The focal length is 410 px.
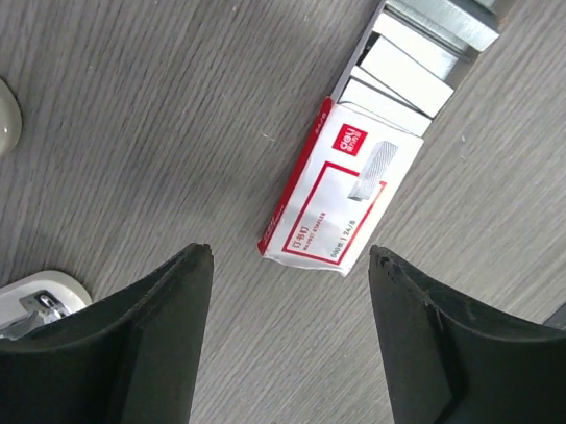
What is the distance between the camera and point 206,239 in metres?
0.174

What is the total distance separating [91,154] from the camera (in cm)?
14.9

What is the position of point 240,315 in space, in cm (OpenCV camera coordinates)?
(-2.0, 4.9, 19.8)

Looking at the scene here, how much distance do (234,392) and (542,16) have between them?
0.225 meters

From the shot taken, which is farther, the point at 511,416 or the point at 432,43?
the point at 432,43

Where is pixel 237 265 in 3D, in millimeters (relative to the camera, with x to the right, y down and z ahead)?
(-20, 23, 182)

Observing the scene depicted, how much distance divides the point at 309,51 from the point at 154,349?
0.105m

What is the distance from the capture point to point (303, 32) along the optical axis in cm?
13.6

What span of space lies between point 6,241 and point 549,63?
0.728 ft

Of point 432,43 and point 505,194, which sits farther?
point 505,194

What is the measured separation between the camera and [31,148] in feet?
0.478

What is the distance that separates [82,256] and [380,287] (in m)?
0.121

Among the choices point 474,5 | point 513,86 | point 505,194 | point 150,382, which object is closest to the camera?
point 150,382

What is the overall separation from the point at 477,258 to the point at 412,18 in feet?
0.400

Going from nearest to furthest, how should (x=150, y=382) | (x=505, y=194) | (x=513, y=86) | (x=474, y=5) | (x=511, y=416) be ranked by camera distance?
(x=511, y=416) < (x=150, y=382) < (x=474, y=5) < (x=513, y=86) < (x=505, y=194)

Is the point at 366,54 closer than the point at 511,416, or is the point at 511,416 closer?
the point at 511,416

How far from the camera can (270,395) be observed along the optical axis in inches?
9.14

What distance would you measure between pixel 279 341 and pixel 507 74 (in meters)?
0.159

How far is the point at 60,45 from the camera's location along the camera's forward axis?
0.130 metres

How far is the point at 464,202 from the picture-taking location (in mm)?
179

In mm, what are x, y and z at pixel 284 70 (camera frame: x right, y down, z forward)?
(0, -49, 141)

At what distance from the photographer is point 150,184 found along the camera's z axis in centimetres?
15.8

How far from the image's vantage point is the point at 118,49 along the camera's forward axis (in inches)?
5.22
